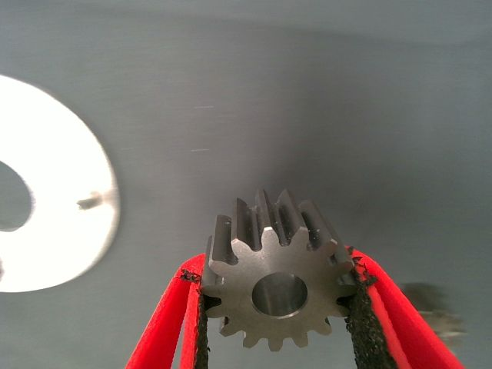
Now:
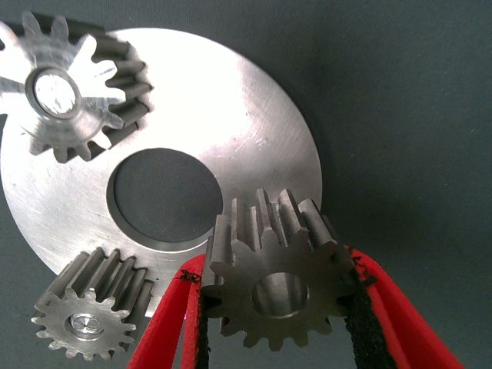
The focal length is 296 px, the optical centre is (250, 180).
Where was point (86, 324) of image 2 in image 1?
out of view
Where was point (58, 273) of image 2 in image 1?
out of view
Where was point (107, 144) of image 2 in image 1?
out of view
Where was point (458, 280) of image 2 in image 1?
hidden
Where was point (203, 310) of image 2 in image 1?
on the gripper
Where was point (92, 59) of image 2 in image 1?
out of view
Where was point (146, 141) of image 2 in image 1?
out of view
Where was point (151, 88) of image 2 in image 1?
out of view
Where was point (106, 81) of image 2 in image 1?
out of view
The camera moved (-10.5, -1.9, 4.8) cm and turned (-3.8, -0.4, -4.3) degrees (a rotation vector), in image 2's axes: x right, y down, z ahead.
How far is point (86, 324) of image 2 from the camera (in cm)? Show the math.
Same point in image 1: out of view, so can't triangulate
Estimated depth ~ 12.3 cm
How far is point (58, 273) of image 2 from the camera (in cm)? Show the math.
Same point in image 1: out of view, so can't triangulate
Estimated depth ~ 14.3 cm
